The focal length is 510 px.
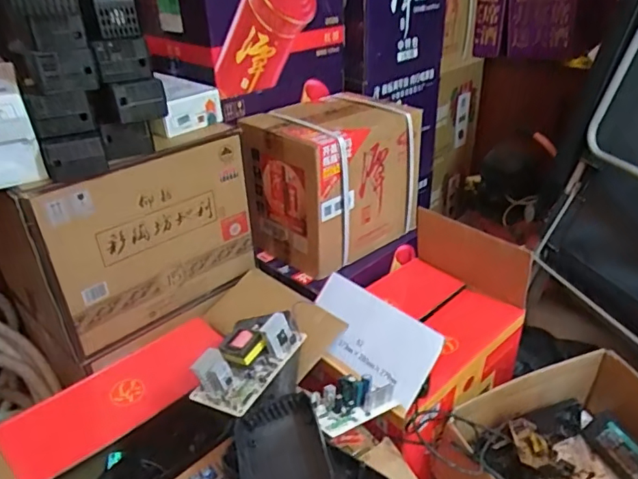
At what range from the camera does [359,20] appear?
45.31 inches

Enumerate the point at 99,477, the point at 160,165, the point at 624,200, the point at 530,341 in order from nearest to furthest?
1. the point at 160,165
2. the point at 99,477
3. the point at 624,200
4. the point at 530,341

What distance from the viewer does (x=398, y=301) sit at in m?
1.08

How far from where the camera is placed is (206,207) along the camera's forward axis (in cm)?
95.2

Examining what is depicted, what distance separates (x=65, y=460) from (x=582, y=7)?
61.57 inches

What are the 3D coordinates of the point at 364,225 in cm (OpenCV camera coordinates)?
(9.7, -2.9, 106.9)

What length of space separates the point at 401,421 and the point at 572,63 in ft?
3.99

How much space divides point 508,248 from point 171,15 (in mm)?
770

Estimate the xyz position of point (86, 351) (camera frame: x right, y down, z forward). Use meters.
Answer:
(-0.381, 0.184, 0.873)

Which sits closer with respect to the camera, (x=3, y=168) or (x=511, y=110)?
(x=3, y=168)

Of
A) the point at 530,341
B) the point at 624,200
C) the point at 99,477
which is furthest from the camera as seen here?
the point at 530,341

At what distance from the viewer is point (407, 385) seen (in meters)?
0.81

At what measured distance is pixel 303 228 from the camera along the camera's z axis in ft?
3.37

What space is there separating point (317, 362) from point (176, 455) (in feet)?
1.06

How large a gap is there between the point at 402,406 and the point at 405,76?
2.733 feet

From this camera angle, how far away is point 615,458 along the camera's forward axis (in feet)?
3.09

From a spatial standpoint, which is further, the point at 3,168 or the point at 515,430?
the point at 515,430

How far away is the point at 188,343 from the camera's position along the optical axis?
3.171 feet

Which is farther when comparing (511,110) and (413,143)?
(511,110)

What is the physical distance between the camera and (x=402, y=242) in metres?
1.16

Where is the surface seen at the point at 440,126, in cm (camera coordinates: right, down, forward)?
(37.3, -34.6, 154.9)

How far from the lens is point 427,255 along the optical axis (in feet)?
3.75

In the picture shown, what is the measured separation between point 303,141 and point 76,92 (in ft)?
1.18
